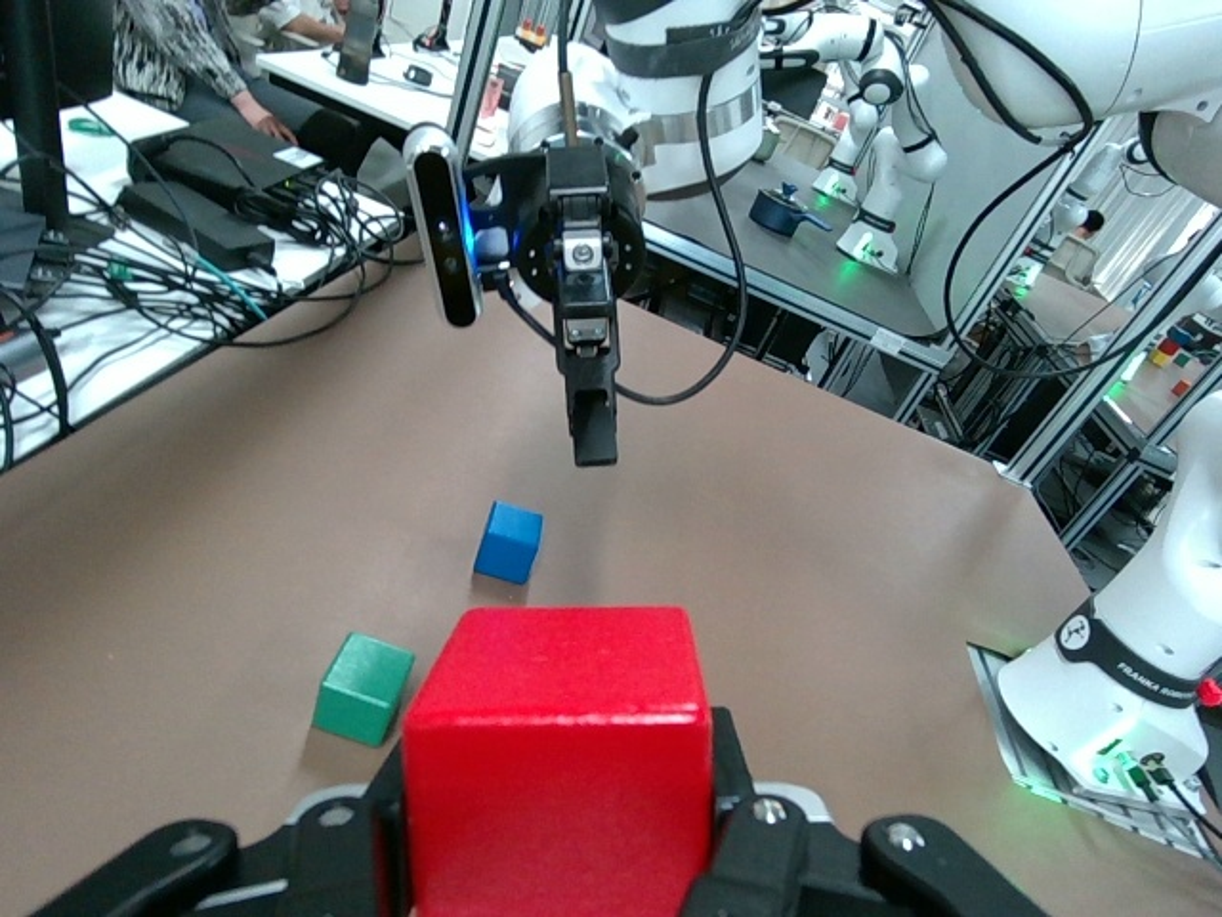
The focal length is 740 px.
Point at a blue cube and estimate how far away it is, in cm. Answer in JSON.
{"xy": [506, 539], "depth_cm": 66.6}
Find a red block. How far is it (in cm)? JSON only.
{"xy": [558, 765], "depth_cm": 11.2}
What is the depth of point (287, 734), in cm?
50.3
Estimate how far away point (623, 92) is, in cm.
47.6
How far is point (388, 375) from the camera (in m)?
0.91
